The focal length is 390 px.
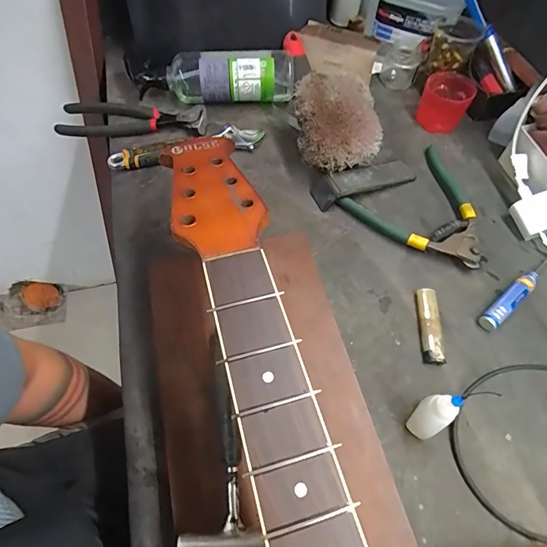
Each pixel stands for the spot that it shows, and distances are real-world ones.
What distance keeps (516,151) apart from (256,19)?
571 mm

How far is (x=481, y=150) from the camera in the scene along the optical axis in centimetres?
54.0

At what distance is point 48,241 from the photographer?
1072 mm

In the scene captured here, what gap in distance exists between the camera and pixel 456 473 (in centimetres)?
32.9

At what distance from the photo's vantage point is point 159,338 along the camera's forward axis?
1.241 ft

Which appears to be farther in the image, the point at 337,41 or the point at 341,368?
the point at 337,41

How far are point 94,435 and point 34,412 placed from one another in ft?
0.248

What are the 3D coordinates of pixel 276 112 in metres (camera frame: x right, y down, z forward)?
(0.004, -0.240, 0.578)

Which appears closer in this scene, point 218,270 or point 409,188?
point 218,270

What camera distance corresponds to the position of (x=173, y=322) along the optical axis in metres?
0.378

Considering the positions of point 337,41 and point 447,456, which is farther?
point 337,41

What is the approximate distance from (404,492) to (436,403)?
84 mm

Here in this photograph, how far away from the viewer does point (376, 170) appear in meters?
0.500

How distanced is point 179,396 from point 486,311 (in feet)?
1.039

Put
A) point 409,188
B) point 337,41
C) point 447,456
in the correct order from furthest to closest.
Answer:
1. point 337,41
2. point 409,188
3. point 447,456

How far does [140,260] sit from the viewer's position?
0.438 meters

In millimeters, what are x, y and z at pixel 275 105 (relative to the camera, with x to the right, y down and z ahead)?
(3, -251, 575)

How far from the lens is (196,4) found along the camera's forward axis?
609mm

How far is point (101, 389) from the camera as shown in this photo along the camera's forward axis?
1.717 feet

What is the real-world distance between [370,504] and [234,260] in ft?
0.680

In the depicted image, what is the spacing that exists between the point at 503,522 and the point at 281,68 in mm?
604

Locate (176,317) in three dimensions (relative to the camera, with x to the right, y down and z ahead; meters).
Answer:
(-0.095, 0.044, 0.381)

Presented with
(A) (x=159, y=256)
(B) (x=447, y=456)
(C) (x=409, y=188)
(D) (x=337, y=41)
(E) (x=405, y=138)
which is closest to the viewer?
(B) (x=447, y=456)
